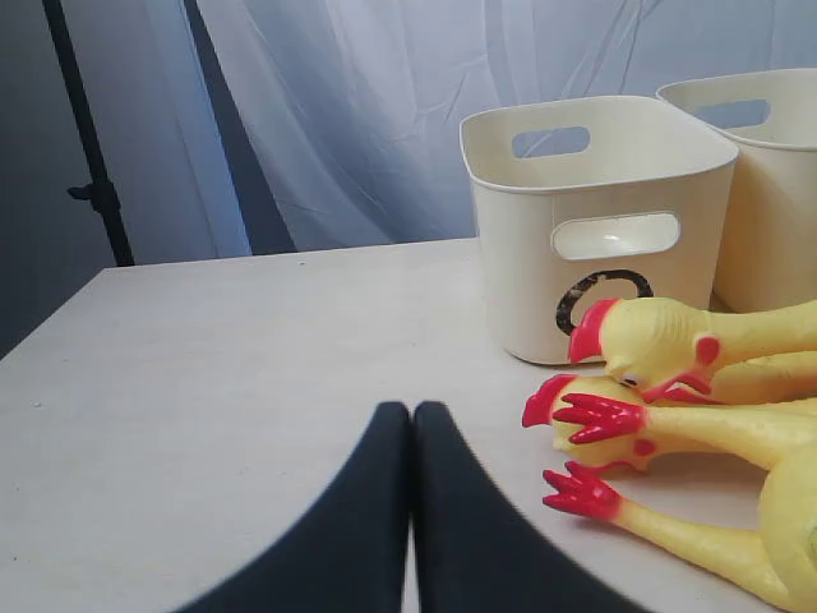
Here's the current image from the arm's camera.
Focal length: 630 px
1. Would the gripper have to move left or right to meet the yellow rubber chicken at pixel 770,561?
Right
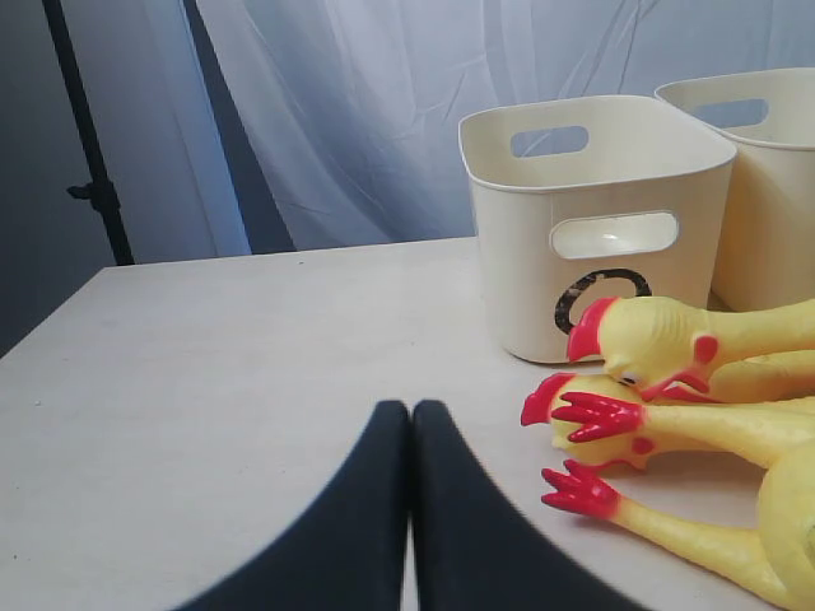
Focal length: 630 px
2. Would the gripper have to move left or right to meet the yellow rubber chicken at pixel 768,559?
Right
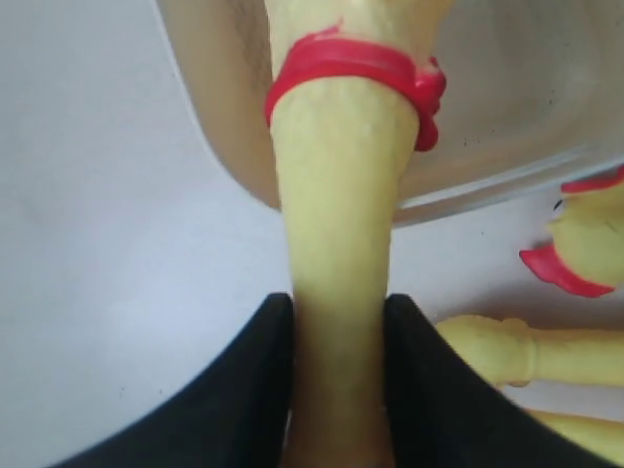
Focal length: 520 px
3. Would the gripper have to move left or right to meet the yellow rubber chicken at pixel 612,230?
Right
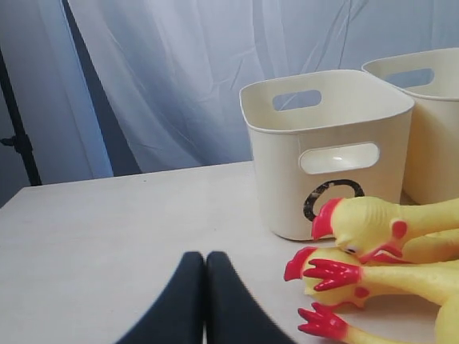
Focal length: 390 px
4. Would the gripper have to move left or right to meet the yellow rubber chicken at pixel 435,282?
Right
